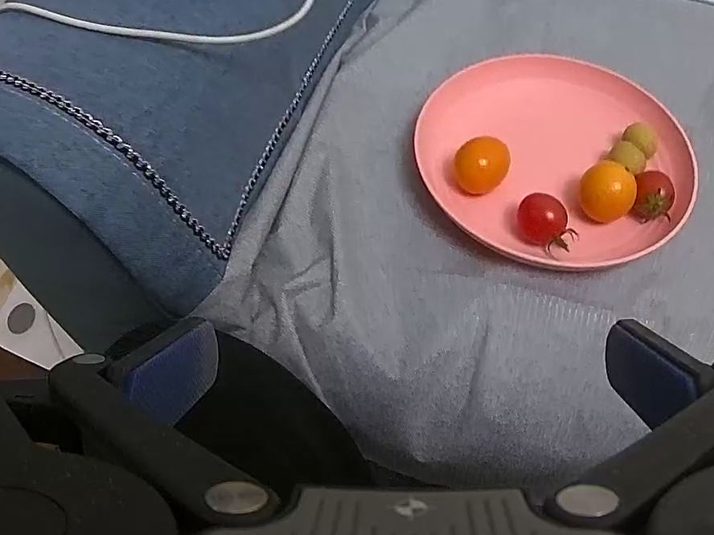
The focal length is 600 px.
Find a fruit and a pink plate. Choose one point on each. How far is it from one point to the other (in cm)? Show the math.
Fruit: at (482, 162), depth ≈ 38.2 cm
Pink plate: at (558, 112), depth ≈ 44.5 cm
Offset across the image ≈ 7.7 cm
Depth offset = 44.5 - 38.2 = 6.3 cm
Total distance = √(offset across the image² + depth offset²) = √(7.7² + 6.3²) = 9.9 cm
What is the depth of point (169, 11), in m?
0.298
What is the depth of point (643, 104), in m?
0.434
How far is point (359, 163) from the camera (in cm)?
40.5
